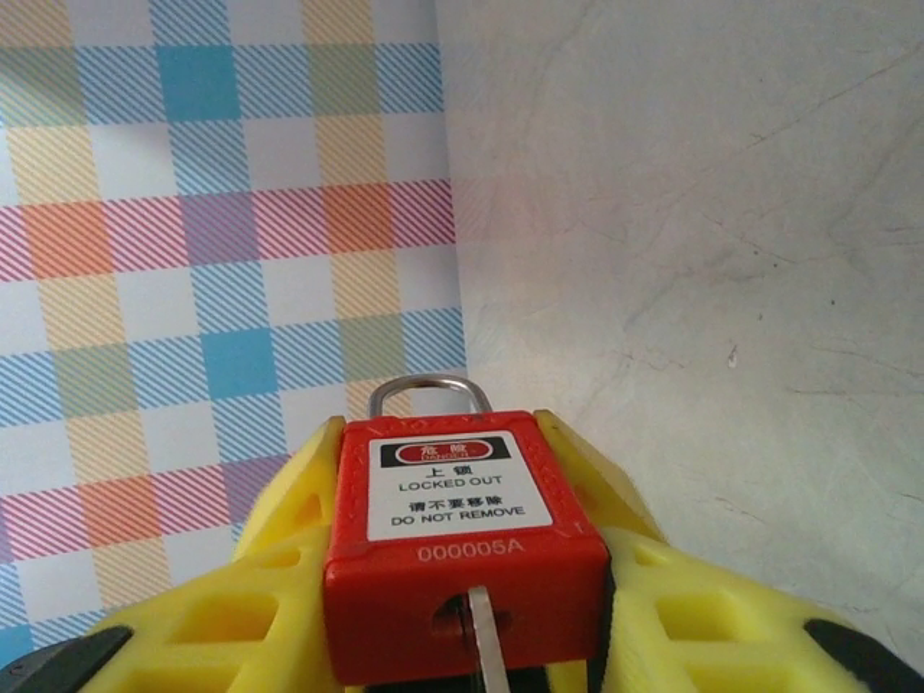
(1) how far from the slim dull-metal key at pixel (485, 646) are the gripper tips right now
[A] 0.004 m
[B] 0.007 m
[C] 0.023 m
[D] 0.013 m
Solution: [C] 0.023 m
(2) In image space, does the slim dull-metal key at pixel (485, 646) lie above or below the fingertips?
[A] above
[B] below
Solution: [B] below
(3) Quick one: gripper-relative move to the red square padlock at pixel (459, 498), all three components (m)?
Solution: 0.001 m to the left; 0.014 m up; 0.001 m back
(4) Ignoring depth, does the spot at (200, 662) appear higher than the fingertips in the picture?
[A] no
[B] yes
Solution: [A] no
